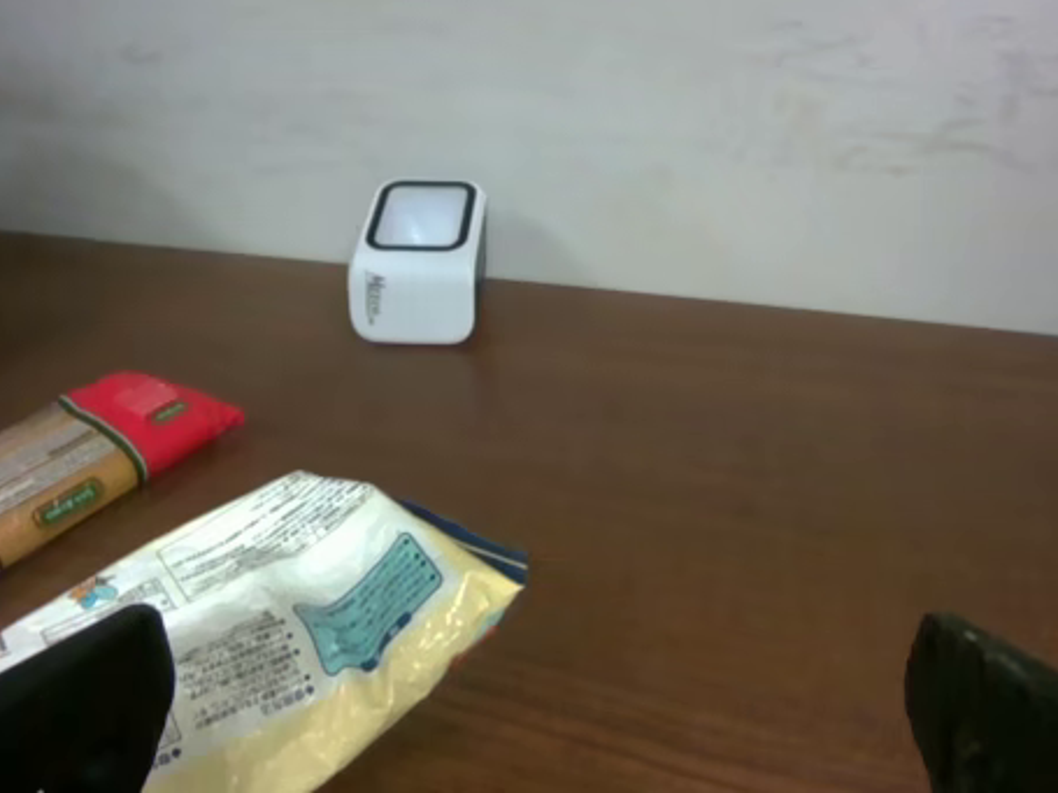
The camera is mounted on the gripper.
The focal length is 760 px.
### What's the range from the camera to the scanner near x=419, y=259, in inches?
Roughly 20.9 in from the viewpoint.

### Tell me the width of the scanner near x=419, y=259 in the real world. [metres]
0.092 m, roughly.

